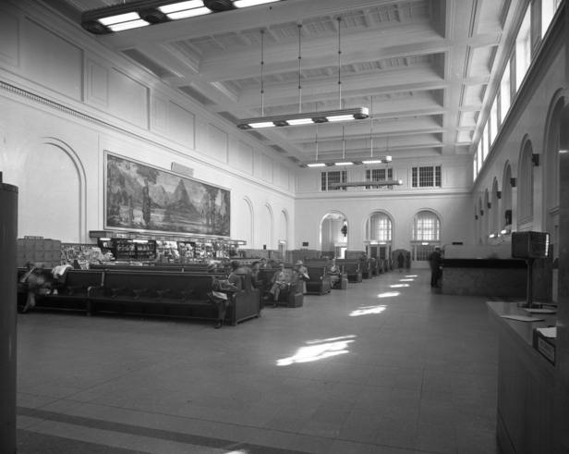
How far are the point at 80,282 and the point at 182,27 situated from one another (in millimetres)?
8389

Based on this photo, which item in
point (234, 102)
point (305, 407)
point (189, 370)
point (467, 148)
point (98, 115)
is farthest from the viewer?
point (467, 148)

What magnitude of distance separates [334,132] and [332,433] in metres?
24.3

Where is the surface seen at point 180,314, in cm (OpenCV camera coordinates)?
(-202, 171, 876)

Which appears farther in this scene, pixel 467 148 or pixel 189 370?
pixel 467 148

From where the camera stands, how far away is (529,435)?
7.48 feet

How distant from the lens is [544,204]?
32.2ft

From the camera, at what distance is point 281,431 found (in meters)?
3.49

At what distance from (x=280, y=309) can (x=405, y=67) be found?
480 inches

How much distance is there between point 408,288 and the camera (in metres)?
15.8

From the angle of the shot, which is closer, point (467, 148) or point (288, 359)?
point (288, 359)

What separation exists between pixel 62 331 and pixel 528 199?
11875 mm

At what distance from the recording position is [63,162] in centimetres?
1382

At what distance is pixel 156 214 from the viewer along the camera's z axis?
18250 mm

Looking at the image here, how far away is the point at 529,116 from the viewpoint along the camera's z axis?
1160 centimetres

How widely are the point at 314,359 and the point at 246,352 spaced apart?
95cm

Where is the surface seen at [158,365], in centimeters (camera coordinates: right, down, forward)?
(-150, 164, 534)

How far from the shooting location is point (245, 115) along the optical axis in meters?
22.6

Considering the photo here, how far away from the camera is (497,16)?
1345cm

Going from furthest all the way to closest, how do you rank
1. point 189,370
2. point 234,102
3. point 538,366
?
point 234,102 → point 189,370 → point 538,366

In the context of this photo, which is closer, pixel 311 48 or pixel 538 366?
pixel 538 366

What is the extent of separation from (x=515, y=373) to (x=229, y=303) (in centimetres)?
593

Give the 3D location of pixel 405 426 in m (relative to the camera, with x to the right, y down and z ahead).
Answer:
(0.96, 1.58, 3.58)
